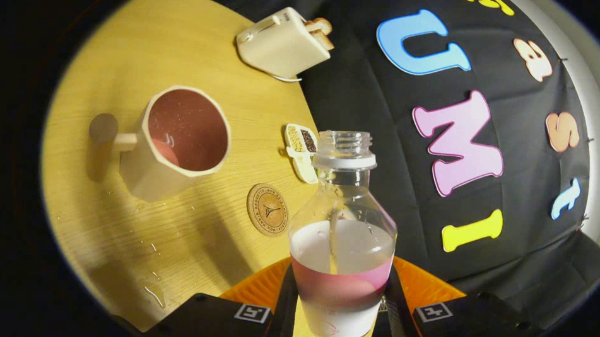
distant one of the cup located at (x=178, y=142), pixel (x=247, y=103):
pixel (x=247, y=103)
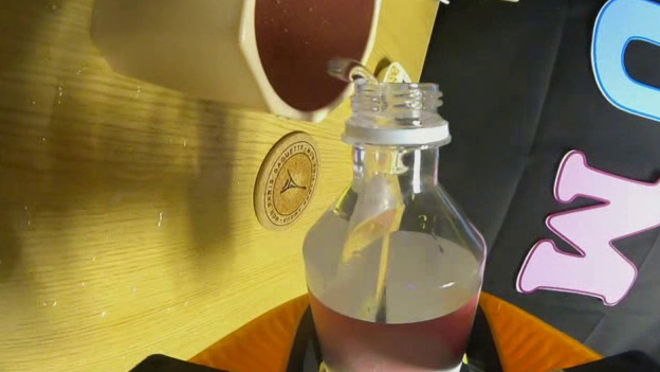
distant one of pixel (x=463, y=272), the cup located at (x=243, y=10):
pixel (x=463, y=272)
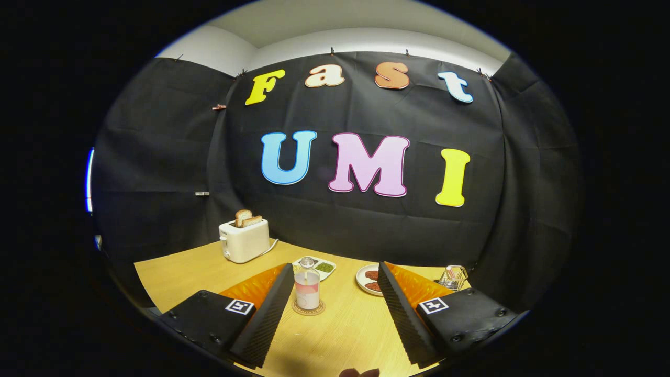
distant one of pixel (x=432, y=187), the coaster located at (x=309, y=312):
pixel (x=432, y=187)
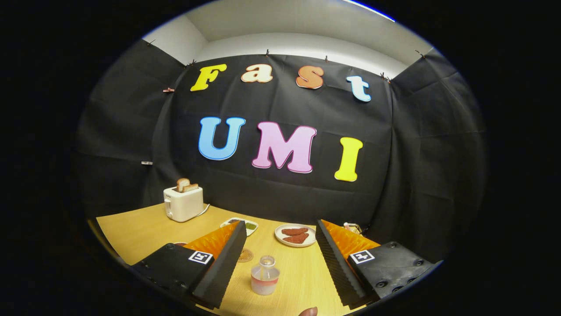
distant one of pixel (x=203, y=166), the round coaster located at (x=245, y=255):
pixel (x=203, y=166)
